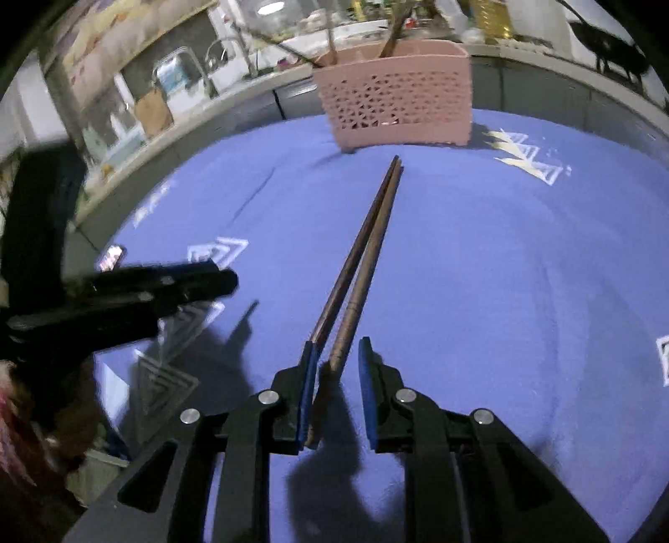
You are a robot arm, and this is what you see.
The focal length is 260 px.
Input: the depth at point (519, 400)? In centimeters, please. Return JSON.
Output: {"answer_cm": 9.1}
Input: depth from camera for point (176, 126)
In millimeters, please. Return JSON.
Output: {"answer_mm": 572}
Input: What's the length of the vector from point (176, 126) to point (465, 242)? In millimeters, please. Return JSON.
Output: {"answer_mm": 862}
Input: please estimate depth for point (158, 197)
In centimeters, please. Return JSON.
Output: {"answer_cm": 40.8}
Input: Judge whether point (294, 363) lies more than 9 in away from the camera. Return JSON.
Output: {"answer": false}
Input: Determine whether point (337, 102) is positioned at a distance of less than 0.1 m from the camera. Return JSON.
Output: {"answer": false}
